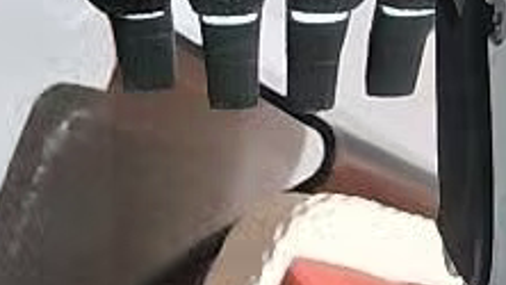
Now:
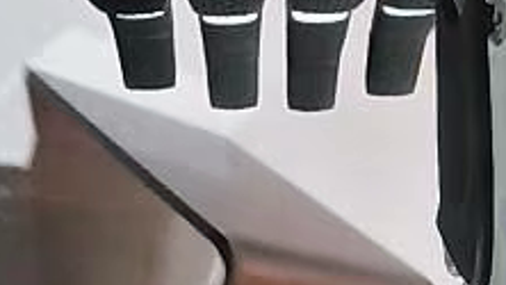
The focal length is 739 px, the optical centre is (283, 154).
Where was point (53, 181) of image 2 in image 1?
[128, 108]
